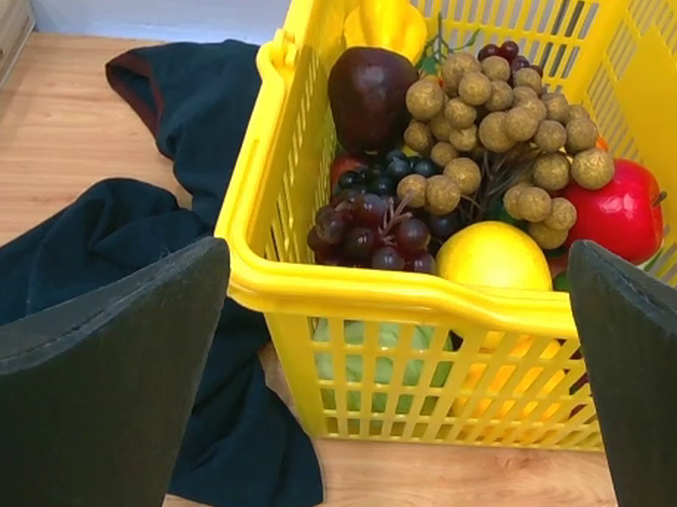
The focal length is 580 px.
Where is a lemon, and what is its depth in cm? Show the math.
Location: (494, 255)
Edge pixels: (440, 249), (545, 258)
Apparent size = √((545 − 440)² + (258 − 249)²) = 105 px
True size ≈ 6.8 cm
Distance = focal length × true size ÷ apparent size = 580 × 6.8 ÷ 105 = 37.6 cm
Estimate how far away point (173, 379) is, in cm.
11.8
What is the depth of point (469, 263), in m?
0.360
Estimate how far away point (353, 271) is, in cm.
21.3
